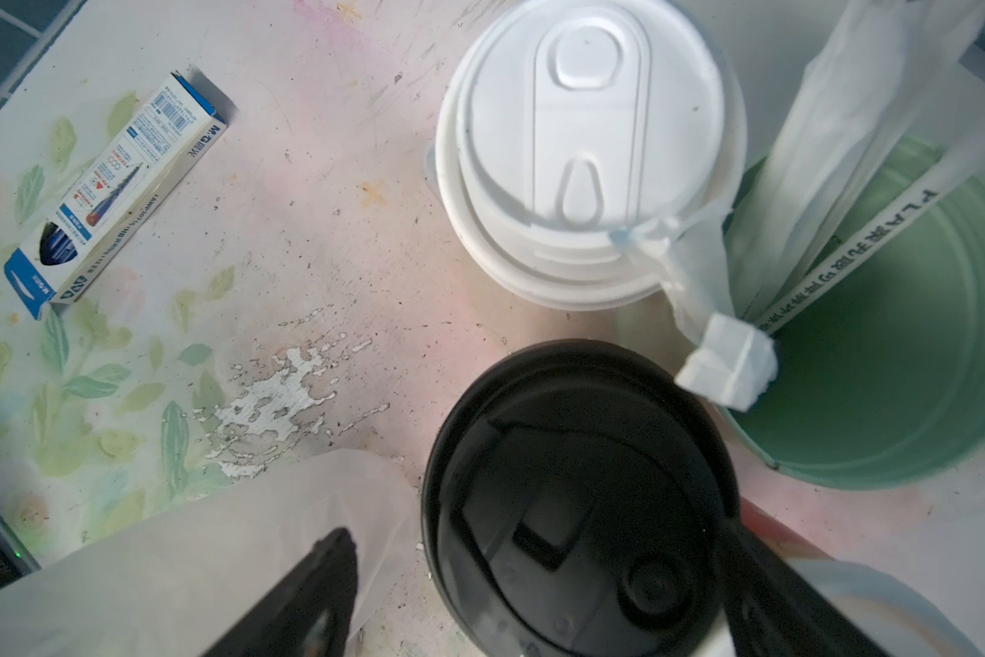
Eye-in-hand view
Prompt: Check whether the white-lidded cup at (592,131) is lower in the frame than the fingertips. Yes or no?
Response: No

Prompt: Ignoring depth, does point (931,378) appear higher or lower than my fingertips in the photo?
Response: Higher

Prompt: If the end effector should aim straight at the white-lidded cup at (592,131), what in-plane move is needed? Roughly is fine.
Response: Right: 2 cm / up: 8 cm

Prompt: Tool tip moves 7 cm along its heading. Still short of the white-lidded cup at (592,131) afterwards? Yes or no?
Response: No

